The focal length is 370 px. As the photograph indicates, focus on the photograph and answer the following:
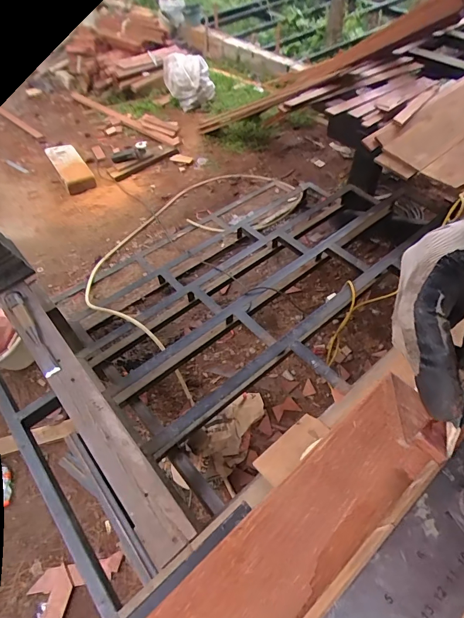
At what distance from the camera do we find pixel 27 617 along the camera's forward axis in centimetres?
118.3

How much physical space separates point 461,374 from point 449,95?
2.166 m

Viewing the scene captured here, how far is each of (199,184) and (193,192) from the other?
0.326ft

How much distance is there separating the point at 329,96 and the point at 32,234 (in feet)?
6.172

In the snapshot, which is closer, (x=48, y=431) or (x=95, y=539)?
(x=95, y=539)

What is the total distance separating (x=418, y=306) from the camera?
19.0 centimetres

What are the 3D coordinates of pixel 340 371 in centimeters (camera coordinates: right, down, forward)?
(51.9, 29.8, 176.3)

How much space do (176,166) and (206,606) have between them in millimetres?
2869

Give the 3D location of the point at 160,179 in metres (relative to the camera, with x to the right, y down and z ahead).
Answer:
(-0.510, -0.925, 2.644)

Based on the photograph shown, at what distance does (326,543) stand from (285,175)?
270.5 centimetres

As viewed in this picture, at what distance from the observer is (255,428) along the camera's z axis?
1543 millimetres

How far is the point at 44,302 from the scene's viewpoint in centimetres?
133.5

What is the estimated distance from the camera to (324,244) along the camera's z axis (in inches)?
64.06

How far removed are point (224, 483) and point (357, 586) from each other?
135.3 centimetres

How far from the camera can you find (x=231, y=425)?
1380mm

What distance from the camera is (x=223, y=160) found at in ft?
8.858

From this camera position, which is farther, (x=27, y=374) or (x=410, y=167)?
(x=27, y=374)

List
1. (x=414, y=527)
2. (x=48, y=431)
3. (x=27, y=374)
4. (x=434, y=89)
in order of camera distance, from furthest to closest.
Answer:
(x=434, y=89) > (x=27, y=374) > (x=48, y=431) > (x=414, y=527)

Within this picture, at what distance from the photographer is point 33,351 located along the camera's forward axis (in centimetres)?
100.4

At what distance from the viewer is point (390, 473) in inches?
9.92

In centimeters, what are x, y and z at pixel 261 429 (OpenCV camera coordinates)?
(12.4, 50.7, 154.8)

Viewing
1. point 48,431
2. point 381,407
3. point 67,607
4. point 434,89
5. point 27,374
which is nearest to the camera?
point 381,407

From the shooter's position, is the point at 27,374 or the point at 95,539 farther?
the point at 27,374
